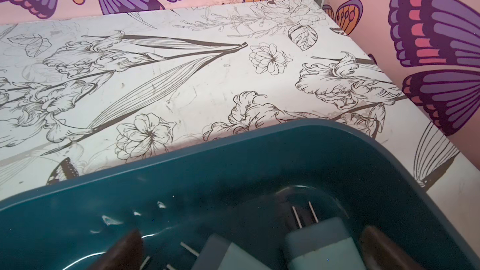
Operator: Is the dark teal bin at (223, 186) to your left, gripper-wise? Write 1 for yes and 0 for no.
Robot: 1
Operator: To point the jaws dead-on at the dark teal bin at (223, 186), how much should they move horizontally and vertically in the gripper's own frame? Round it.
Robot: Move the gripper 2 centimeters to the left and 3 centimeters down.
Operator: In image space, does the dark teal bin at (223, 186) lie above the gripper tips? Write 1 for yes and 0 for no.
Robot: 1.
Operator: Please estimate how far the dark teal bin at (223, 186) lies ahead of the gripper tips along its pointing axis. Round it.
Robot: It's 6 centimeters.
